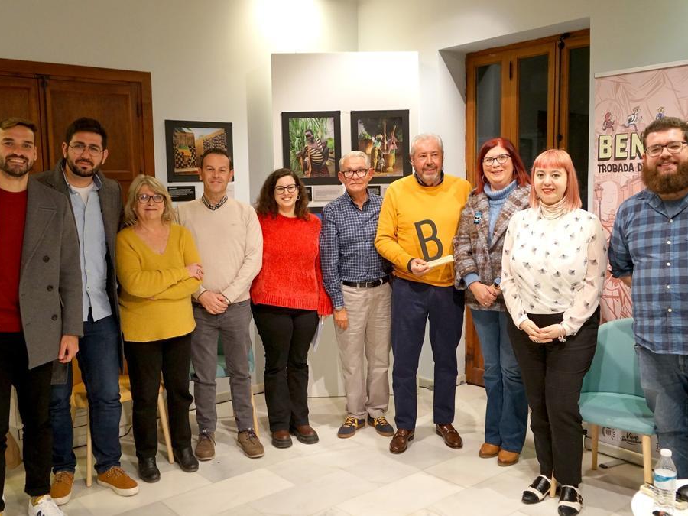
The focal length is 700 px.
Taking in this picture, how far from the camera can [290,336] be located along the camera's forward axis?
3.83m

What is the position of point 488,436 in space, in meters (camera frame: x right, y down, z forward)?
(0.76, 0.95, 3.73)

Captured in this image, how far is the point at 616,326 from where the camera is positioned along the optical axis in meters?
3.46

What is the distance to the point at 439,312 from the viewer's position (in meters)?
3.69

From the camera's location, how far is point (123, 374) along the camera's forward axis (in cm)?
389

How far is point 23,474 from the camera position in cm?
356

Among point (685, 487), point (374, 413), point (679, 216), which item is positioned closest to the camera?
point (685, 487)

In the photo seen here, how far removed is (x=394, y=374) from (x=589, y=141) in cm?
182

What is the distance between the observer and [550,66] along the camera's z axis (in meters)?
4.48

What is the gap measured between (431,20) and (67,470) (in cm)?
365

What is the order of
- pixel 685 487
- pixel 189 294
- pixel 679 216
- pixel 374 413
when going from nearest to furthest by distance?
pixel 685 487, pixel 679 216, pixel 189 294, pixel 374 413

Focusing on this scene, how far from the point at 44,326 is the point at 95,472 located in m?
1.13

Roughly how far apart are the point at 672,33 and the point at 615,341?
5.17 ft

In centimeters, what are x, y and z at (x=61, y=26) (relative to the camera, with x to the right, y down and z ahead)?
(-164, -134, 405)

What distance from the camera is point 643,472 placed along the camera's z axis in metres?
3.54

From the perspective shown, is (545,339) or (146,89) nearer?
(545,339)

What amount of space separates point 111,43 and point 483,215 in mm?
2504

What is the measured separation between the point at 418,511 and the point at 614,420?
0.95 meters

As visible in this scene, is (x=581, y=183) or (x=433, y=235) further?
(x=581, y=183)

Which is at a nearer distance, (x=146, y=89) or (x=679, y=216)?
(x=679, y=216)

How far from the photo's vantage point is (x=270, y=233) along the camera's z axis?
149 inches

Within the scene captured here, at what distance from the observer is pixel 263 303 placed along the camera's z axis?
3.77 meters

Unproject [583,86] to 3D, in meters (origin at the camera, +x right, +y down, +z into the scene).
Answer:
(1.46, -1.04, 4.30)
